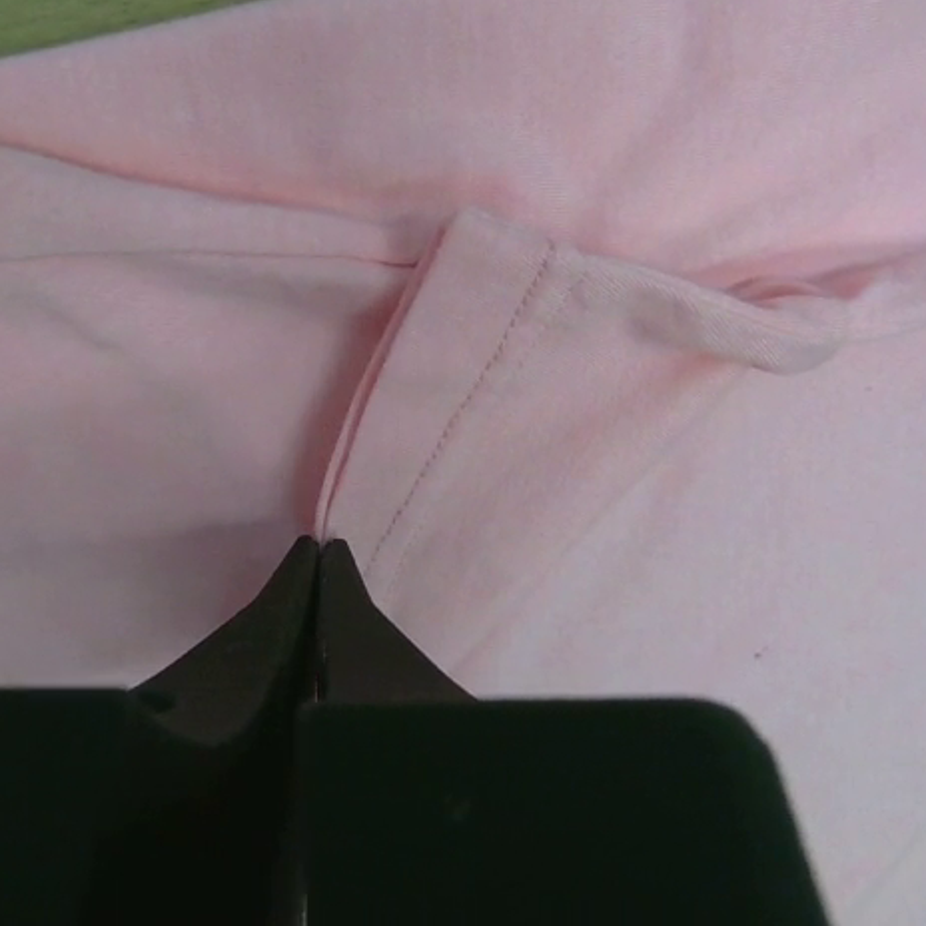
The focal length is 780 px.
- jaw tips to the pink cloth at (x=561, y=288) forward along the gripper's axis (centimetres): 3.7
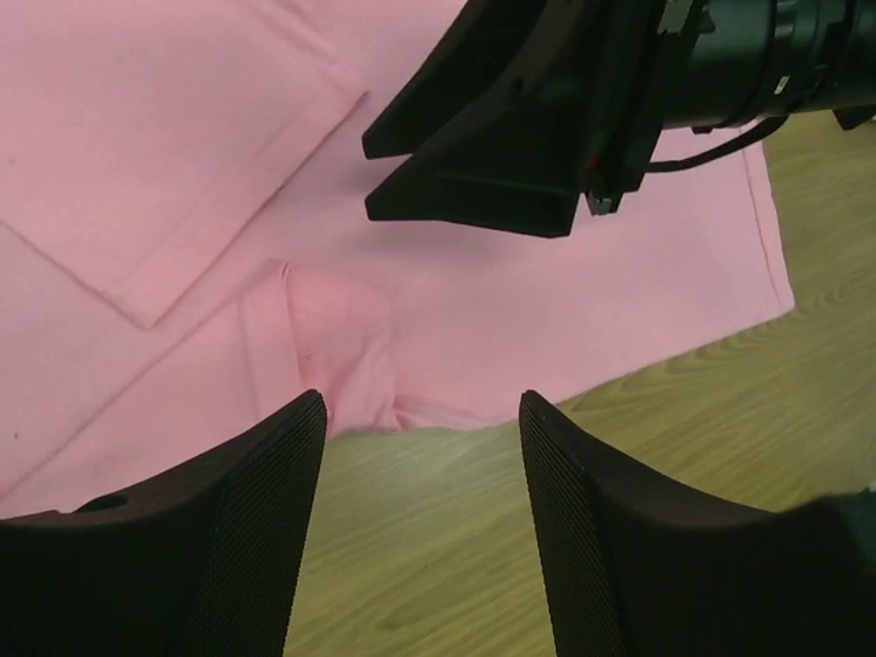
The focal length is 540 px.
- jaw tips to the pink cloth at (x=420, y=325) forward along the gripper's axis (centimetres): 11.6
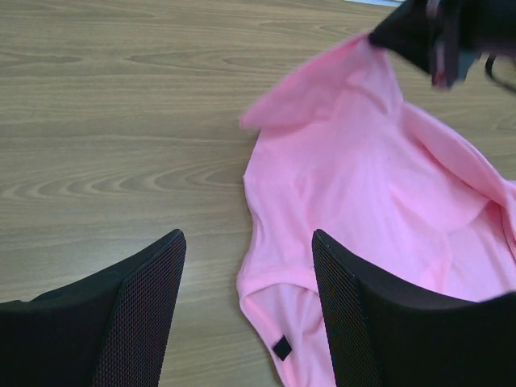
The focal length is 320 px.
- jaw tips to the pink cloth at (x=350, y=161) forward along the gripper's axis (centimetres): 20.9
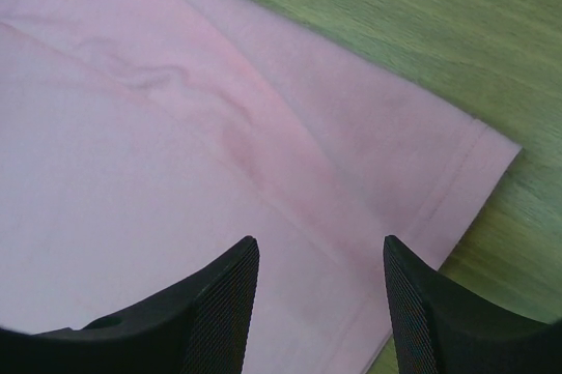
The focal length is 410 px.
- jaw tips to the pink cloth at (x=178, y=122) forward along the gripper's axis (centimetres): 10.6
